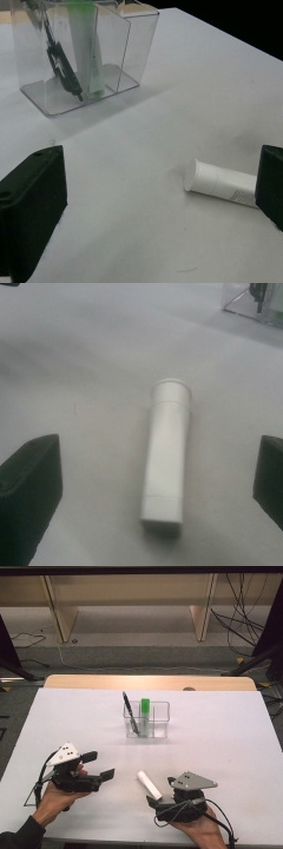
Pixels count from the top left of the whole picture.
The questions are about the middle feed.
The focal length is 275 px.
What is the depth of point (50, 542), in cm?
14.1
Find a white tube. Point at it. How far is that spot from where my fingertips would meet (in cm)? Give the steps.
Where the fingertips would meet: pixel (154, 447), depth ≈ 11.2 cm
White tube: pixel (167, 450), depth ≈ 14.1 cm
Ahead = object depth - fingertip depth = 14.1 - 11.2 = 2.9 cm
Right of the fingertips ≈ 0.9 cm
Down from the fingertips ≈ 0.3 cm
Total distance = √(ahead² + right² + down²) = √(2.9² + 0.9² + 0.3²) = 3.1 cm
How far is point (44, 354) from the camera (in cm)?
25.3
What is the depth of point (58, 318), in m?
0.293
